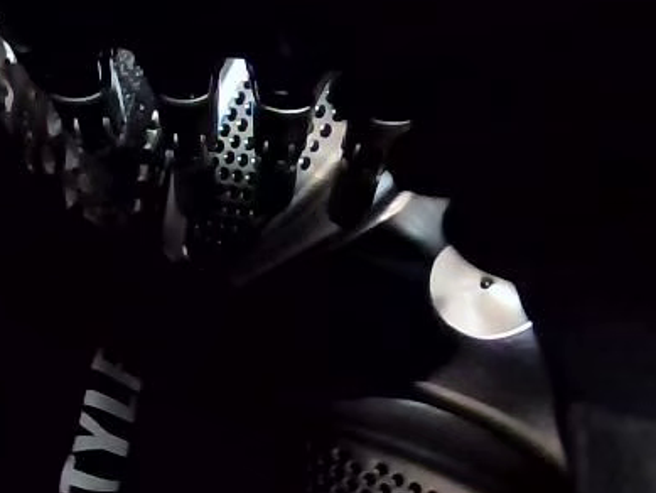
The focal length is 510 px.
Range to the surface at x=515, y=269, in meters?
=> 0.071 m.
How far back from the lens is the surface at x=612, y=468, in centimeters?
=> 7.8 cm.
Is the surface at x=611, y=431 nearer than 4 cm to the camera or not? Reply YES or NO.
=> NO.
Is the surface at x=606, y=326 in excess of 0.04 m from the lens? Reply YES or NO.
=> YES.
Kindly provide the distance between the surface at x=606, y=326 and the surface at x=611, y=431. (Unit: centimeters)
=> 1.9 cm.
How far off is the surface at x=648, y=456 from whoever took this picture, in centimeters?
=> 7.5 cm.
